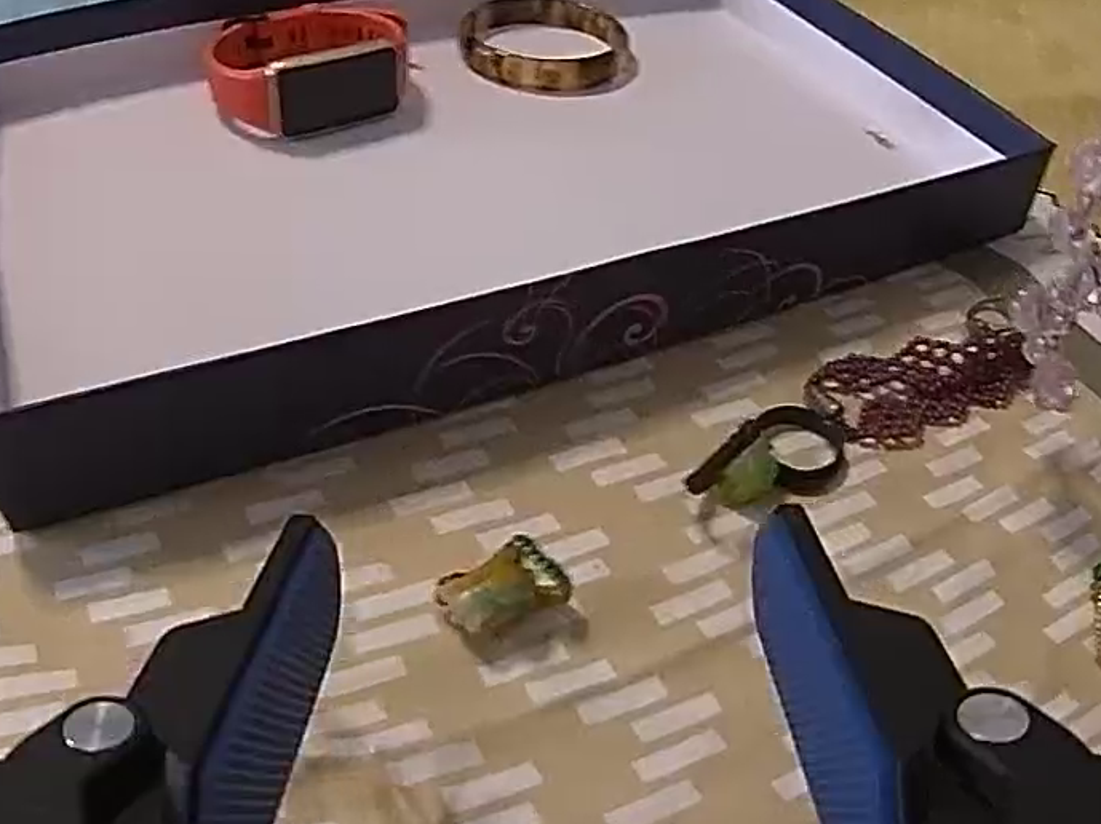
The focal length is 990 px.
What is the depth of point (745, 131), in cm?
32.1
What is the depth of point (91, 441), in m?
0.167
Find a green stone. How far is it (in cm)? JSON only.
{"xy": [769, 460], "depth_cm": 19.5}
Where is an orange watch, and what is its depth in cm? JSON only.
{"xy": [314, 77], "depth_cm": 28.0}
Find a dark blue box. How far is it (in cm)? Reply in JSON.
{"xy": [377, 372], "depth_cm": 19.3}
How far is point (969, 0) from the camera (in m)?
0.444
